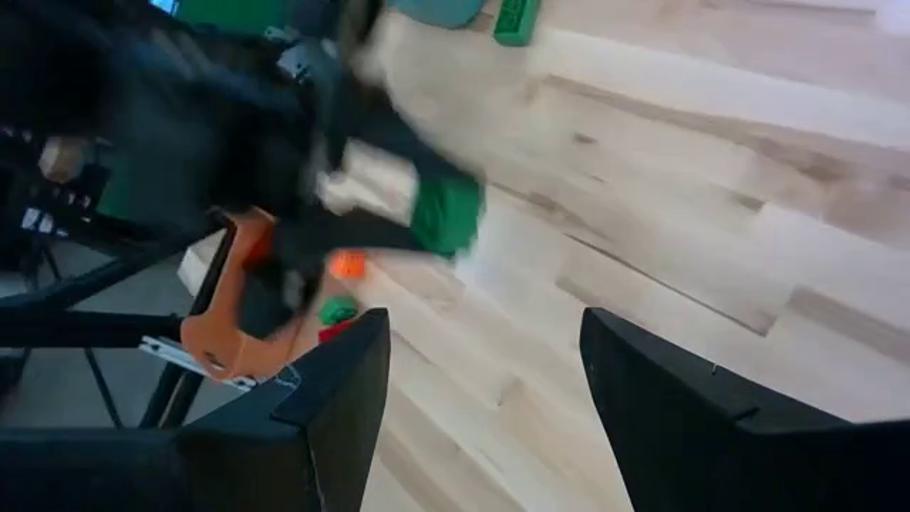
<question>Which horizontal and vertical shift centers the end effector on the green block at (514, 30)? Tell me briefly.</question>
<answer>Roughly 5.0cm right and 10.1cm up.</answer>
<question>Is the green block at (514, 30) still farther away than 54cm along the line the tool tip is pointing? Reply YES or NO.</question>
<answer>NO.</answer>
